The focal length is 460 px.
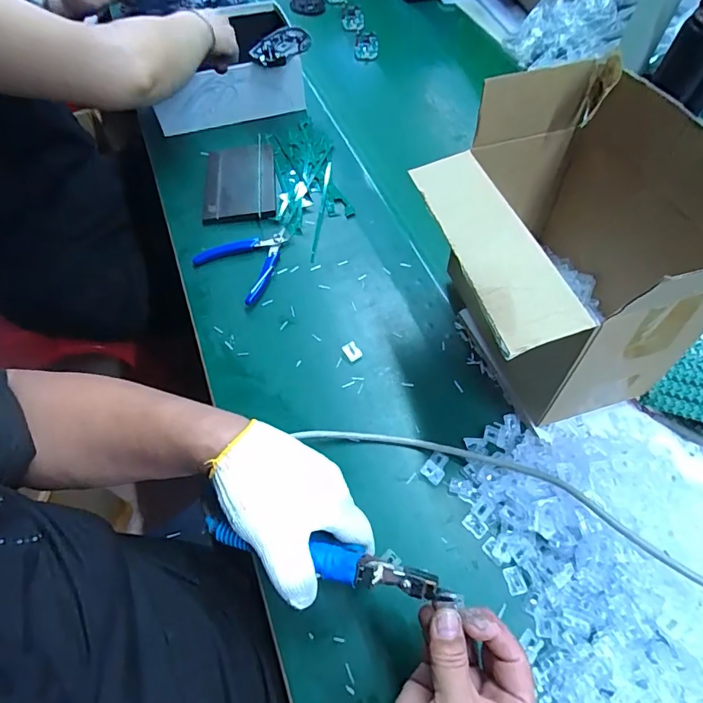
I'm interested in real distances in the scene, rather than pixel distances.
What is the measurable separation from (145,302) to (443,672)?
76.7 centimetres

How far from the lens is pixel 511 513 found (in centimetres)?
42.0

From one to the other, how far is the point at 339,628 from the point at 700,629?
0.27 m

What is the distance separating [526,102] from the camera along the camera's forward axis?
429 millimetres

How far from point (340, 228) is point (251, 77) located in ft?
0.92

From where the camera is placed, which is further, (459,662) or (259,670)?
(259,670)

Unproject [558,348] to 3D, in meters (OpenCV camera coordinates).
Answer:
(0.217, -0.004, 0.482)

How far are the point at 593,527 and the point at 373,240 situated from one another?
1.328 ft

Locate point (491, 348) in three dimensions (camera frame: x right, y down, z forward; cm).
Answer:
(15.7, -0.3, 51.9)

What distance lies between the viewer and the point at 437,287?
1.895 feet

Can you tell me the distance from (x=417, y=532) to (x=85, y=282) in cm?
68.3

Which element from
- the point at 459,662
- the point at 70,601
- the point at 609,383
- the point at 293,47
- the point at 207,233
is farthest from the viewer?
the point at 293,47

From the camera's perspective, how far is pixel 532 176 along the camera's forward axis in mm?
492

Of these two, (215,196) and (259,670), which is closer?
(259,670)

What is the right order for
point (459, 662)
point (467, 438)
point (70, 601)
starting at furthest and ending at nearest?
1. point (467, 438)
2. point (459, 662)
3. point (70, 601)

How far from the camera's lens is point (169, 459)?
359 mm

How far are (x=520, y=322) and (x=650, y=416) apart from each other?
0.25 meters

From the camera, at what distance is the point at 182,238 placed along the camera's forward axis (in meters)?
0.61

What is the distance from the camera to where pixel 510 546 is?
0.41 metres

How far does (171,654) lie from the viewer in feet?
1.04

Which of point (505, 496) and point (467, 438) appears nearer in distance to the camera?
point (505, 496)

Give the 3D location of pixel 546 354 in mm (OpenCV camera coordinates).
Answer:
(207, 4, 488)

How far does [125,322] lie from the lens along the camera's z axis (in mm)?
865
